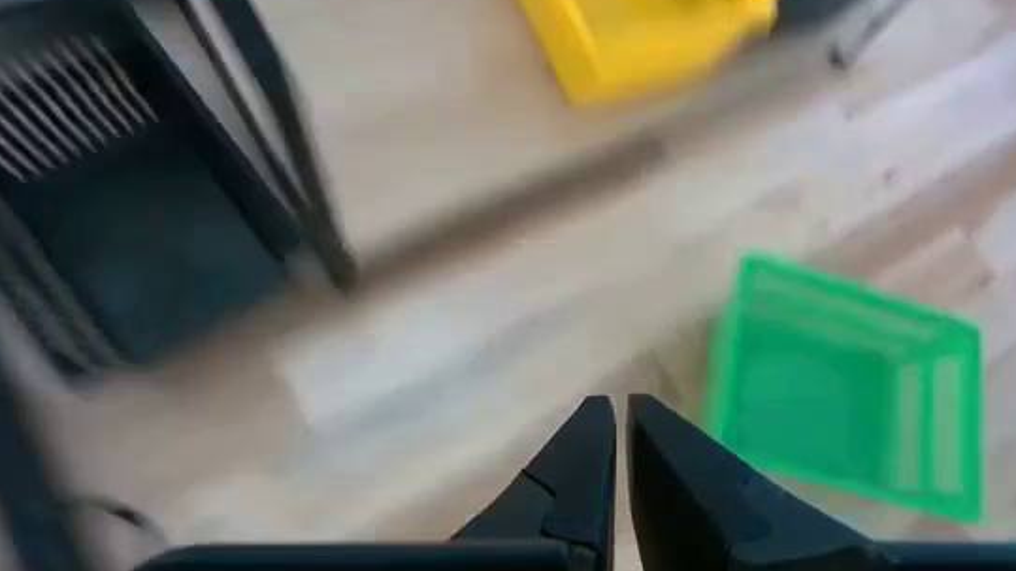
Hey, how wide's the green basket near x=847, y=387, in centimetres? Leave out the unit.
15.2
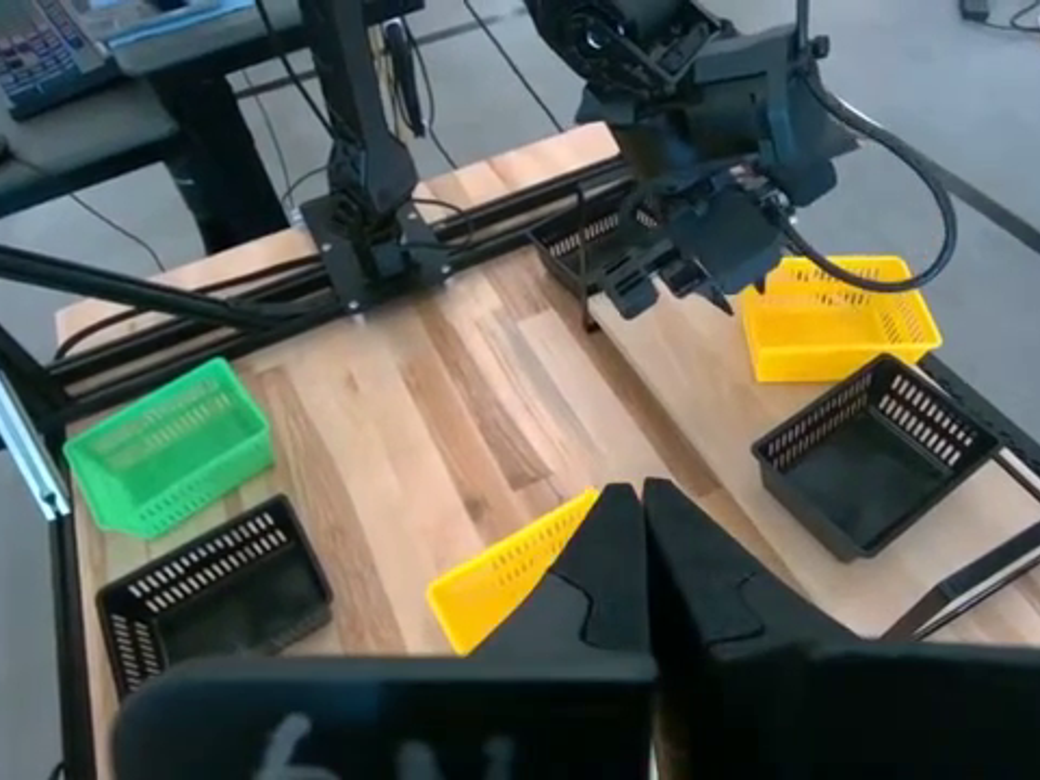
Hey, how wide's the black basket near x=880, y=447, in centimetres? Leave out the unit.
15.6
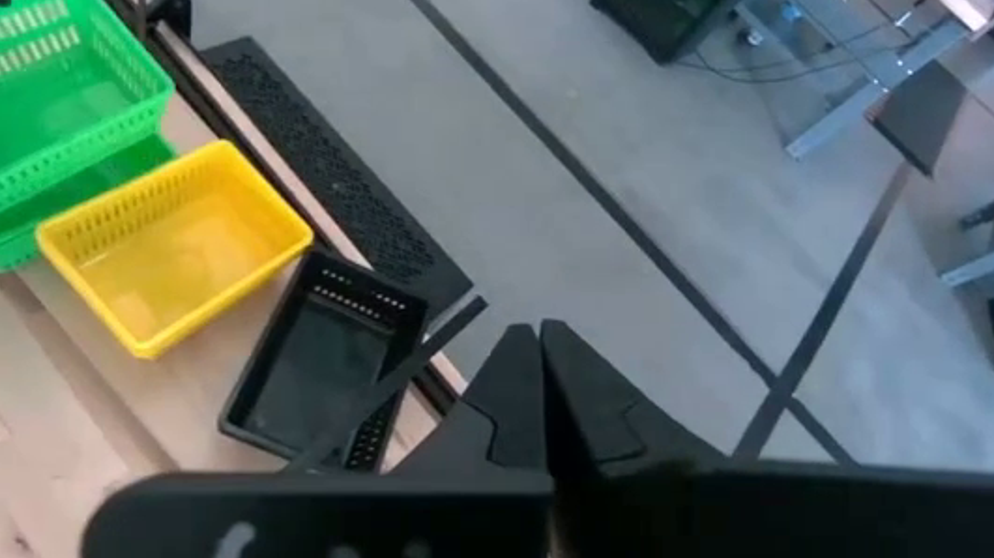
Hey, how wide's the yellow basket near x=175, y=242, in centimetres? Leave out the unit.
15.7
